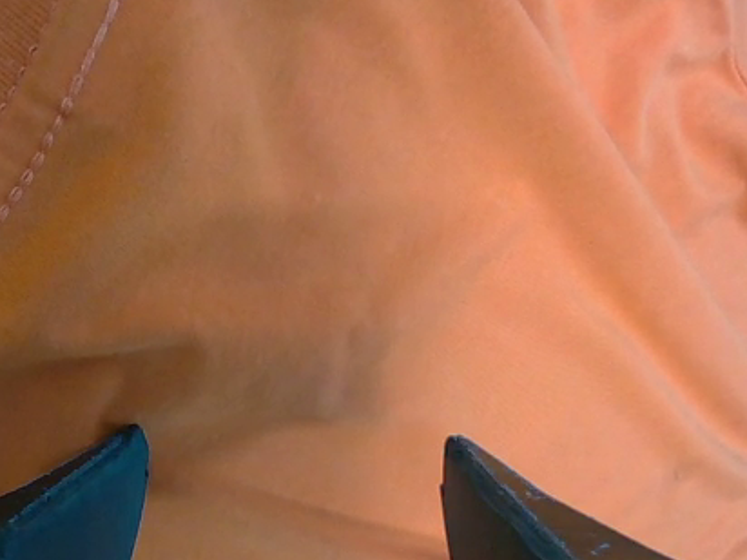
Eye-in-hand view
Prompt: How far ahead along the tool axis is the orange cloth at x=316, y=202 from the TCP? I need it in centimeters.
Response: 4.8

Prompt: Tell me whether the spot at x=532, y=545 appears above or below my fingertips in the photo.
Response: below

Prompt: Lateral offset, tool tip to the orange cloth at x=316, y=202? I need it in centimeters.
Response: 0.5 to the right

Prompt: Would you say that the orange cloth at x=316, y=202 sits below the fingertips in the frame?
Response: no

